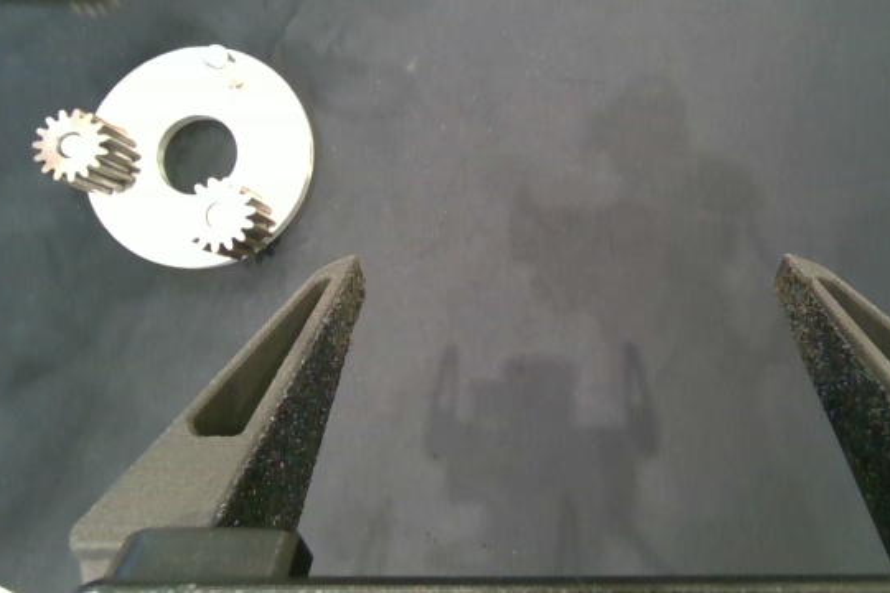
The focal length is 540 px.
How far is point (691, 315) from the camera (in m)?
0.317
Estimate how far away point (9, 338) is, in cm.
32.3
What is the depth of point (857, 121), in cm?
32.8
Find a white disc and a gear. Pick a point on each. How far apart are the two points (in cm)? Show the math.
White disc: pixel (188, 88), depth ≈ 32.7 cm
Gear: pixel (86, 149), depth ≈ 30.0 cm
Difference in the image plane ≈ 6.1 cm
Depth difference = 32.7 - 30.0 = 2.7 cm
Distance = sqrt(difference in the image plane^2 + depth difference^2) = sqrt(6.1^2 + 2.7^2) = 6.7 cm
